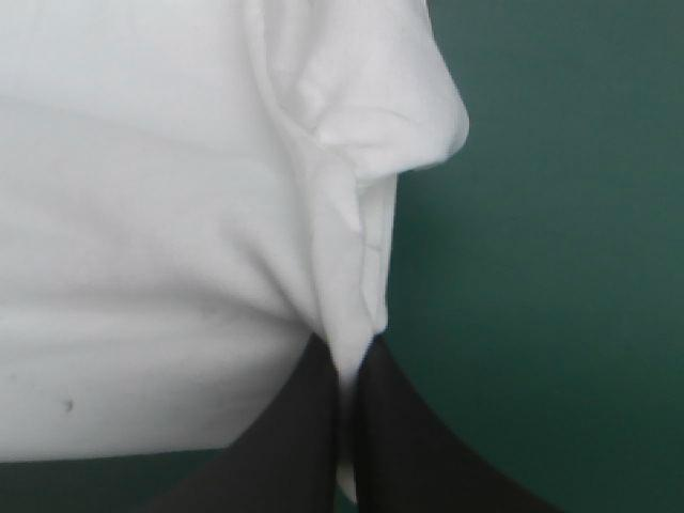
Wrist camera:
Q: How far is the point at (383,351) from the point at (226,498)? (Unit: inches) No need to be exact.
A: Approximately 2in
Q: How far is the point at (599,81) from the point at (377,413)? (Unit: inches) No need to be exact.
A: Approximately 7in
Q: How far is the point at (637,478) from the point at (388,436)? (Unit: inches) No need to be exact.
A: Approximately 9in
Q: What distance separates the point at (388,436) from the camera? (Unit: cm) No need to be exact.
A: Approximately 8cm
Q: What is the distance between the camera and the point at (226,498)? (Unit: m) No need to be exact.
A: Approximately 0.06m
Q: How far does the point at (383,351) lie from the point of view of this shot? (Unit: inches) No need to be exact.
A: Approximately 4in
